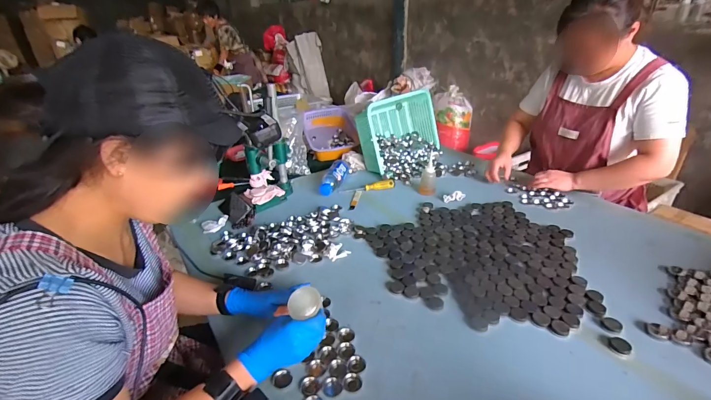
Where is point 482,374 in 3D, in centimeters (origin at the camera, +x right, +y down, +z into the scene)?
(22.1, 30.4, 58.9)

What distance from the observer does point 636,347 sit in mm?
643

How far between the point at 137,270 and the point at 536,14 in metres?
2.58

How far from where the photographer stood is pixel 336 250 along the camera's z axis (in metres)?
0.91

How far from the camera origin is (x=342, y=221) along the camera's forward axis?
3.424 ft

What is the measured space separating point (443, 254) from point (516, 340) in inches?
10.97

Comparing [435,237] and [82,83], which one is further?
[435,237]

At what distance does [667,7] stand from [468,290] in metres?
2.08

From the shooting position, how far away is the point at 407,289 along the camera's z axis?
0.78m

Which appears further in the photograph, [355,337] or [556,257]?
[556,257]

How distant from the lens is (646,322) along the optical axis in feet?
2.25

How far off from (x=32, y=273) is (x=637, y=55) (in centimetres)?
145.6

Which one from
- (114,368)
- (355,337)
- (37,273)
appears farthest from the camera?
(355,337)

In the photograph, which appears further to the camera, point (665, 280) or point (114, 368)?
point (665, 280)

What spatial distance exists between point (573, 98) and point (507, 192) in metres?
0.37

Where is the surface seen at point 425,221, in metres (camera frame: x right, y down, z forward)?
(0.213, 0.066, 1.024)

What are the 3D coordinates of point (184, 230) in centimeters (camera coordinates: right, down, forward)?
(-52.4, 9.3, 103.4)

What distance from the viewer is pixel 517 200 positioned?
1.14 m

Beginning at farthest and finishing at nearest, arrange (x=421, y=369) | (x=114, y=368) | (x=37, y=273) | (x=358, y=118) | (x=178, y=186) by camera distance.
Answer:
(x=358, y=118)
(x=421, y=369)
(x=178, y=186)
(x=114, y=368)
(x=37, y=273)

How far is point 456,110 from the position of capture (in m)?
2.63

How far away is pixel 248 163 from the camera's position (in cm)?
109.1

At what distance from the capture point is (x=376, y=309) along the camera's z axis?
733 mm

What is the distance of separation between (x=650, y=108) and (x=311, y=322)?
1.10m
